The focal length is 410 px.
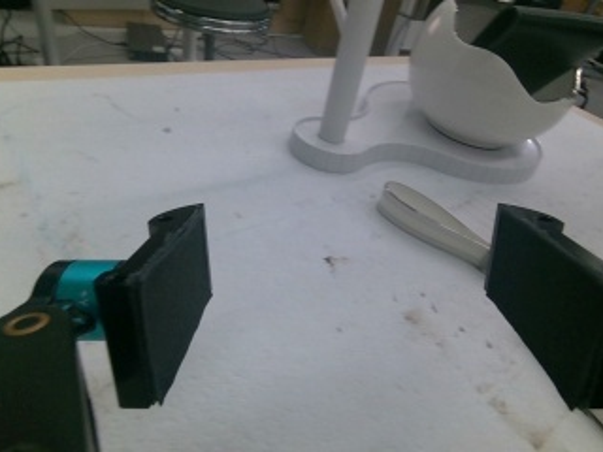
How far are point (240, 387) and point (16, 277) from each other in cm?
10.6

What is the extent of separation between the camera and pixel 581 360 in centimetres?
7.3

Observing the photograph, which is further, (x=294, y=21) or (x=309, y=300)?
(x=294, y=21)

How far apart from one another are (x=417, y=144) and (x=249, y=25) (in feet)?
2.90

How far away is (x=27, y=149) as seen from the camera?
24.2 centimetres

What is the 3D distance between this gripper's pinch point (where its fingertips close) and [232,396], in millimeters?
78

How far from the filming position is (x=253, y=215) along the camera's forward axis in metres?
0.23

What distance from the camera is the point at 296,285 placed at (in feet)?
0.66

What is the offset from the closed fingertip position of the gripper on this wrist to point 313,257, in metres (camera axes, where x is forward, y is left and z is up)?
(0.105, 0.006, -0.009)

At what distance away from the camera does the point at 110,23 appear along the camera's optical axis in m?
2.14

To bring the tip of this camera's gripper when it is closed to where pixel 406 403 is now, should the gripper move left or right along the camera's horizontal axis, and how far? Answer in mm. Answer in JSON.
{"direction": "right", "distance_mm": 29}

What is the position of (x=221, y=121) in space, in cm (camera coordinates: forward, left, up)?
(31.4, 6.1, 8.0)

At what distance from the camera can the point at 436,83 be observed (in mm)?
308

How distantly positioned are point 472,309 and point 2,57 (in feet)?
6.45

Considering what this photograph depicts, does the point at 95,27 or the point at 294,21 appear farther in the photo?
the point at 294,21

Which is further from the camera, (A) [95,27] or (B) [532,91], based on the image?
(A) [95,27]

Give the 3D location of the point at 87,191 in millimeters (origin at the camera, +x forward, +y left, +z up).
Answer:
(224, 116, 19)

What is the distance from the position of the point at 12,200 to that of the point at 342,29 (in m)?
0.21

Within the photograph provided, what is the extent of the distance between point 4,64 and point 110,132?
1.73 m

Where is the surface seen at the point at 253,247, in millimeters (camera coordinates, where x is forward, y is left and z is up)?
(215, 25, -11)

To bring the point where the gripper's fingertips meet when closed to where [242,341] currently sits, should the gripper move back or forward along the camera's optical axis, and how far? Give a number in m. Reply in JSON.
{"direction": "forward", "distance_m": 0.058}

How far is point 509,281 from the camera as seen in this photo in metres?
0.10

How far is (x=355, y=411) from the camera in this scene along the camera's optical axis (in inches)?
6.17

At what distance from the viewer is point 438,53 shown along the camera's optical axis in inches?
11.78

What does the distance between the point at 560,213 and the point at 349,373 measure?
23.8 cm

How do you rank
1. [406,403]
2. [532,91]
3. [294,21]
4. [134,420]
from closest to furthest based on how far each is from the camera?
[134,420]
[406,403]
[532,91]
[294,21]

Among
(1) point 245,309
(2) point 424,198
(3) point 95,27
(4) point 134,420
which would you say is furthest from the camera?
(3) point 95,27
